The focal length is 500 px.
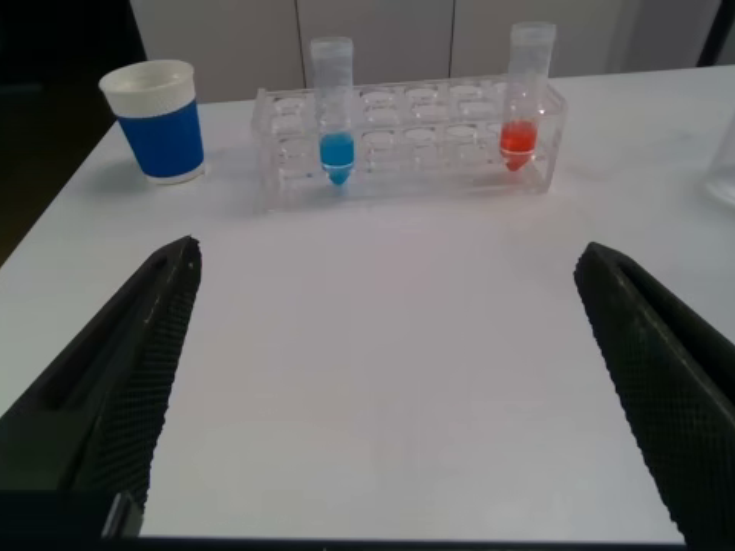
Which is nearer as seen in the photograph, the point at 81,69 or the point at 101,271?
the point at 101,271

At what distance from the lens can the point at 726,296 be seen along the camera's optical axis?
32.0 centimetres

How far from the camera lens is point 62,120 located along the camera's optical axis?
2548 millimetres

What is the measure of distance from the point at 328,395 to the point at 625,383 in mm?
190

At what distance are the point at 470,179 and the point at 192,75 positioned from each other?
25.2cm

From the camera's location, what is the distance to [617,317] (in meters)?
0.102

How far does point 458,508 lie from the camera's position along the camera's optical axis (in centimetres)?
22.2

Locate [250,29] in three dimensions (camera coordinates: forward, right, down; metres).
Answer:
(1.200, -0.290, -0.606)

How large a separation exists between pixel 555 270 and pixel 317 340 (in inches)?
6.66

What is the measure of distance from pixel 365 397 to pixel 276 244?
0.511 feet

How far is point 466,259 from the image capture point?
1.166 feet

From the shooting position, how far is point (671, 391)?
0.085m

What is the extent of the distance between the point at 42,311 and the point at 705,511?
0.369 m

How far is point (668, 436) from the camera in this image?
86mm

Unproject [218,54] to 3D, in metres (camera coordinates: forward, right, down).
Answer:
(1.181, -0.365, -0.539)

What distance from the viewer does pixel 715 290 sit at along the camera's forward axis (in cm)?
32.4

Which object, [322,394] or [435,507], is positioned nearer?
[435,507]

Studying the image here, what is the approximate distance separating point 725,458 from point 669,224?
1.168 ft

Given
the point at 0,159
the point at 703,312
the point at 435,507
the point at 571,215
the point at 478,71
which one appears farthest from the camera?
the point at 0,159

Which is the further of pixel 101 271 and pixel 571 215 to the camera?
pixel 571 215

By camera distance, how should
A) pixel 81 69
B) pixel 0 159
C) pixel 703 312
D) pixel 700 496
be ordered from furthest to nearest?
pixel 81 69, pixel 0 159, pixel 703 312, pixel 700 496

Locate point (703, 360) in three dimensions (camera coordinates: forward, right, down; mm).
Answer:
(87, 57, 15)

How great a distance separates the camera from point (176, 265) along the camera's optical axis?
103 mm
